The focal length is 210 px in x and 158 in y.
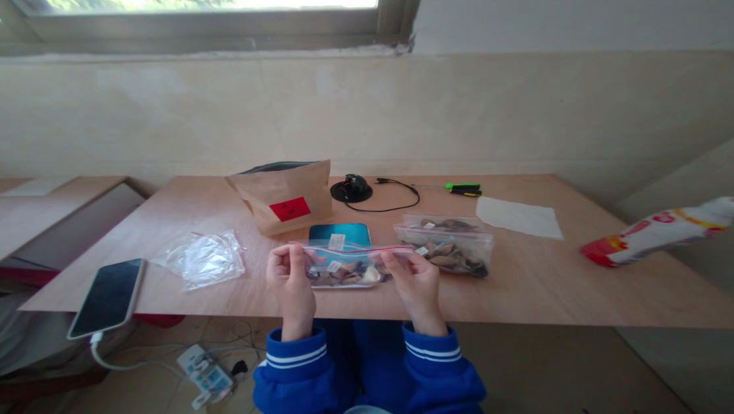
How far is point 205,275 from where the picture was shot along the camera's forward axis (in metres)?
0.366

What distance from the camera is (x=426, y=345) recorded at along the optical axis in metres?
0.249

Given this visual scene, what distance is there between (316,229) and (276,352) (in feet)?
0.920

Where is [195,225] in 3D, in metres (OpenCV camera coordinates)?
(-0.419, 0.061, 0.465)

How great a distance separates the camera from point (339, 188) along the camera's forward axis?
2.016 feet

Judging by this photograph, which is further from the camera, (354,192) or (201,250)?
(354,192)

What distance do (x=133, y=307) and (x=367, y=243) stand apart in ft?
1.416

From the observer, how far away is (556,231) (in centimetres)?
53.6

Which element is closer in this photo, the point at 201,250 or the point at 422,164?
the point at 201,250

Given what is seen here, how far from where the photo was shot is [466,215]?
0.563 metres

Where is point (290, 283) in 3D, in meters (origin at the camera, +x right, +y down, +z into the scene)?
(-0.093, 0.123, 0.240)

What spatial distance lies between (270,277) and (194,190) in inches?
21.94

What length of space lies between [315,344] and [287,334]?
35 millimetres

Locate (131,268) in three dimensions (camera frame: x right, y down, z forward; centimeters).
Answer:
(-45.6, 15.9, 34.9)

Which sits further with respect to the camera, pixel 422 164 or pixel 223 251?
pixel 422 164

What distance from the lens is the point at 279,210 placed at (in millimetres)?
383

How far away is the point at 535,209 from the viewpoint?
1.964 feet

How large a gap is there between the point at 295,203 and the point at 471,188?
0.499 meters

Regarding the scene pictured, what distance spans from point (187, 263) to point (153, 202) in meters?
0.327

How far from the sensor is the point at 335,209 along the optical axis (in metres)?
0.562

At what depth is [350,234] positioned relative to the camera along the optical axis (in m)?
0.452
